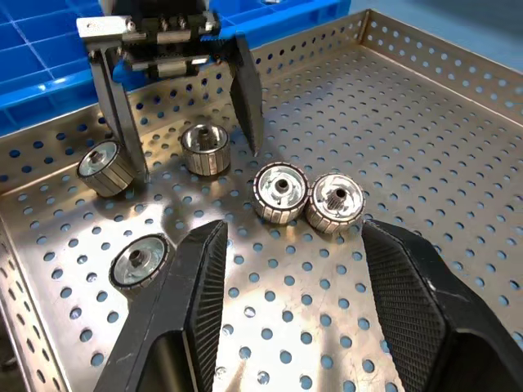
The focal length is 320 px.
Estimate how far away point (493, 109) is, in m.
0.31
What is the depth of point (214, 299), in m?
0.08
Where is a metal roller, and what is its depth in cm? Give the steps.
Pixel: (337, 199)
Opposite edges: (330, 233), (341, 174)
Span in the image = sqrt((341 - 330)^2 + (233 - 174)^2) = 60 px
Physical span ≈ 4.0 cm
Distance from the camera = focal length * physical span / span in the image = 320 * 4.0 / 60 = 21.3 cm
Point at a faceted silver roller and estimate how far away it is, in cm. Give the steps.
Pixel: (280, 187)
Opposite edges: (275, 223), (284, 162)
Span in the image = sqrt((284 - 275)^2 + (223 - 162)^2) = 62 px
Physical span ≈ 4.2 cm
Distance from the camera = focal length * physical span / span in the image = 320 * 4.2 / 62 = 21.7 cm
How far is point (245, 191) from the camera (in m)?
0.24
